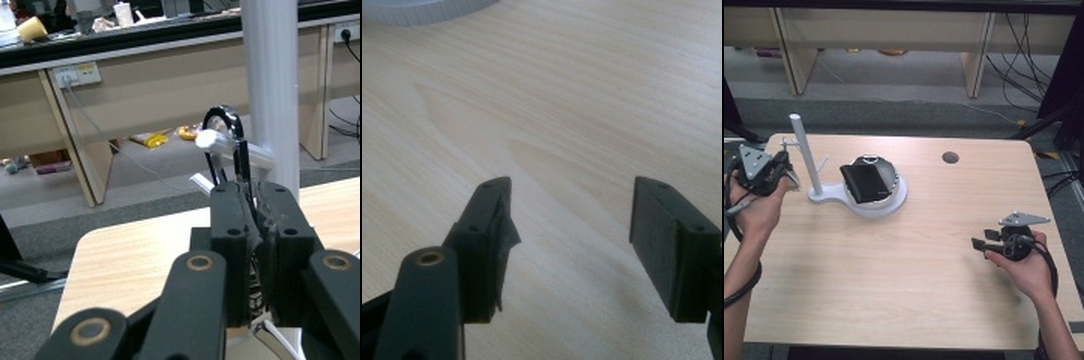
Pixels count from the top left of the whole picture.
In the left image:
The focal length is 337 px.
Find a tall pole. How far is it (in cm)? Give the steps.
Pixel: (272, 76)
Edge pixels: (248, 101), (296, 101)
Apparent span = 296 − 248 = 48 px
Actual span ≈ 1.9 cm
Distance = focal length × actual span ÷ apparent span = 337 × 1.9 ÷ 48 = 13.3 cm
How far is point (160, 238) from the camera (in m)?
0.405
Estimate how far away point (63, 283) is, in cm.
122.1
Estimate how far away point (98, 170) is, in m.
1.757
